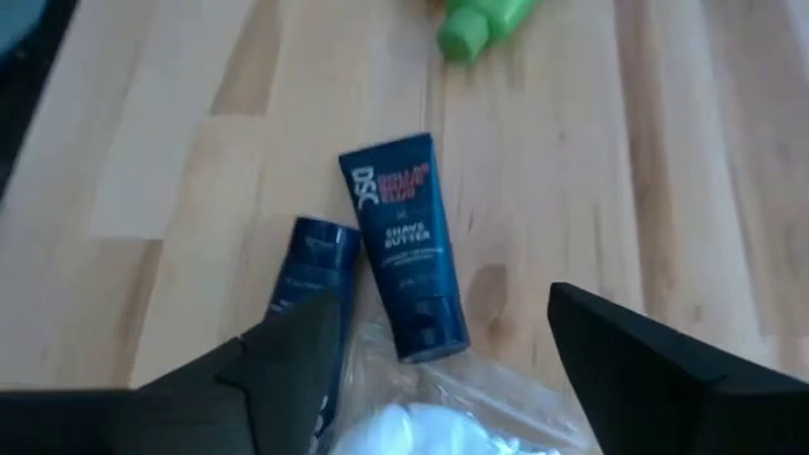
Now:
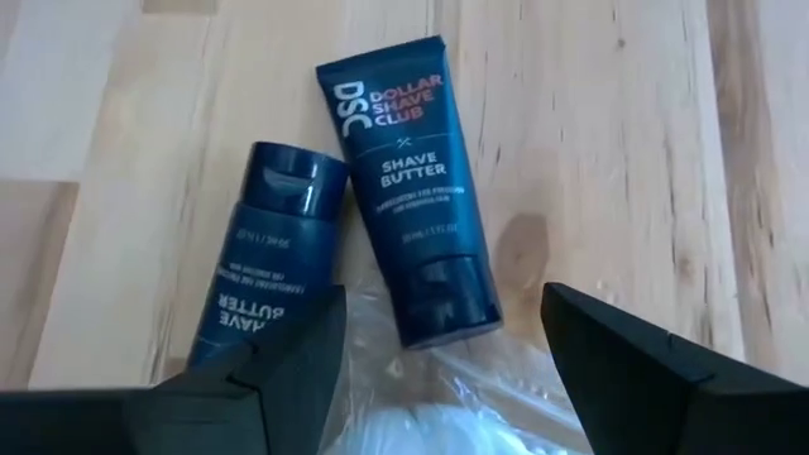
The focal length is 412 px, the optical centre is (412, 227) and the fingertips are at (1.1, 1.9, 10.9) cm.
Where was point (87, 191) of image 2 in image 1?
[169, 247]
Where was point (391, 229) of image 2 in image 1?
[391, 277]
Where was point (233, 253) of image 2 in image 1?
[282, 293]
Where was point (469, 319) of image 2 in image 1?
[445, 341]
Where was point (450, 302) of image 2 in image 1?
[432, 330]
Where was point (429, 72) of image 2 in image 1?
[421, 160]
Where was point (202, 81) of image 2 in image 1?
[254, 166]
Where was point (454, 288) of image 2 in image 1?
[435, 320]
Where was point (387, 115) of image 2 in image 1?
[390, 194]
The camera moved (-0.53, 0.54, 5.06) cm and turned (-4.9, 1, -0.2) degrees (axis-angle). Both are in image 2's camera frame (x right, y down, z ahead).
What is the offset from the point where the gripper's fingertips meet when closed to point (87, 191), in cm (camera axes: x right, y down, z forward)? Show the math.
In image 1: (169, 247)
Lens distortion: small
Corrected for the turn = (169, 247) rotated by (4.9, -1, 0.2) degrees = (159, 211)
Parallax in x = 159 - 87 = 72 px
Pixels from centre = 159 - 412 = -253 px
Depth = (focal length * move right - pixels from centre * move ahead) / parallax = (412 * (-0.53) - (-253) * 5.06) / 72 = (-218.36 - (-1280.18)) / 72 = 1061.82 / 72 = 14.7 cm
Right of the camera ≈ -11.8 cm
Down from the camera ≈ -1.3 cm
Offset = (right, down, depth) - fingertips = (-11.8, -1.3, 14.7) - (1.1, 1.9, 10.9) = (-12.9, -3.2, 3.8) cm
Between the fingers? no
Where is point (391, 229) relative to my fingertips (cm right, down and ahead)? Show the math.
In image 1: (391, 277)
Lens distortion: small, but the shift is too small to rely on once the turn is undone
Estimated depth ≈ 11.3 cm
Right of the camera = (x - centre x) * depth / focal length = (391 - 412) * 11.3 / 412 = -0.6 cm
Down from the camera = (y - centre y) * depth / focal length = (229 - 227) * 11.3 / 412 = 0.1 cm
Offset = (right, down, depth) - fingertips = (-0.6, 0.1, 11.3) - (1.1, 1.9, 10.9) = (-1.7, -1.8, 0.4) cm
Between the fingers? maybe
